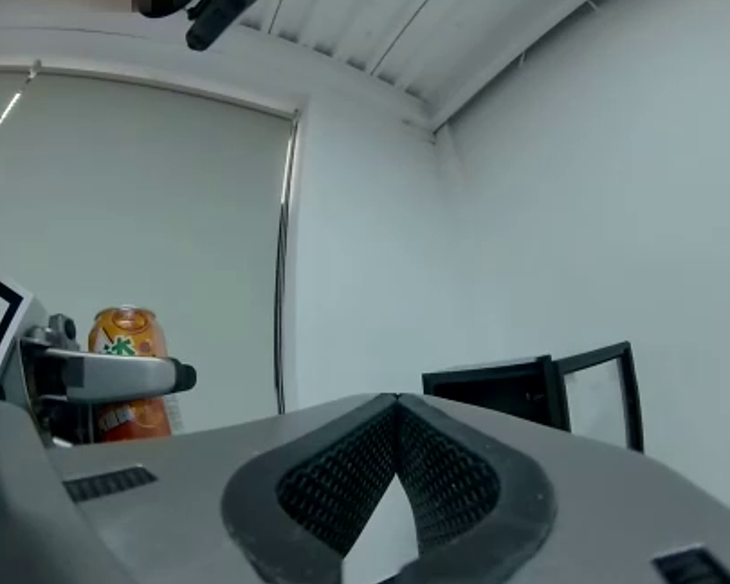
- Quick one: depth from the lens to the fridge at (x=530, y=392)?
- 0.7 m.
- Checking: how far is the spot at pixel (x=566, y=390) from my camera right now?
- 0.6 m.
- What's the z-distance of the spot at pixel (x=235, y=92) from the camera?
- 1.3 m.
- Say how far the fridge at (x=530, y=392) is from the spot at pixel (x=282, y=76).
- 2.0 m.
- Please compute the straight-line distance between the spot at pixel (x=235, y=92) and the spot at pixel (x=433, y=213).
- 1.4 m.
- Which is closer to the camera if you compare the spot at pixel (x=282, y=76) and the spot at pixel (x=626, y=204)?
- The spot at pixel (x=626, y=204).
